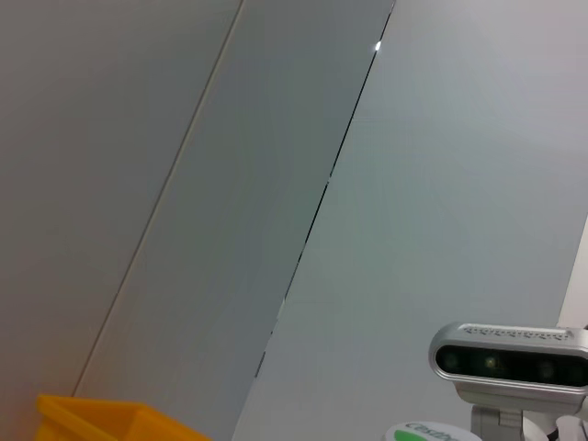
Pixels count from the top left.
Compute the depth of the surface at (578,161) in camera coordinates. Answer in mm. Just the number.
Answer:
864
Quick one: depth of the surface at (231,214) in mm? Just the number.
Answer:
724
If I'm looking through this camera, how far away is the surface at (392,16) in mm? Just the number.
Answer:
1041
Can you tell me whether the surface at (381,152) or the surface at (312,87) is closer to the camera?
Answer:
surface at (312,87)
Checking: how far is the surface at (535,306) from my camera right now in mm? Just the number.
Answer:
821
